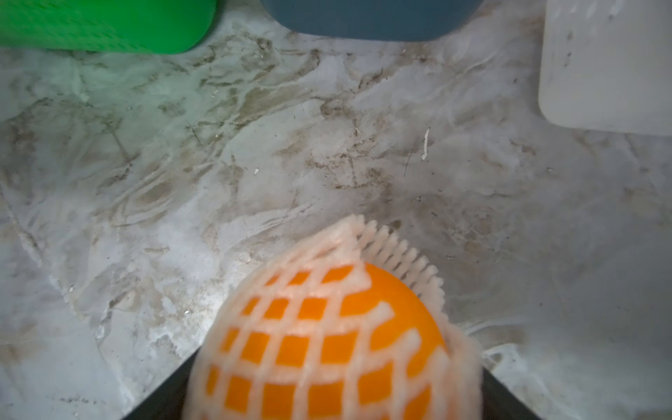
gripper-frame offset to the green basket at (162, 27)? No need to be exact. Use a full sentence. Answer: The three-part move needed to put the fingertips on the green basket is 10 cm left, 11 cm up and 10 cm forward.
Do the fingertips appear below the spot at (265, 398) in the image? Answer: No.
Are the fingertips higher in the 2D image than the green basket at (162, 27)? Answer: No.
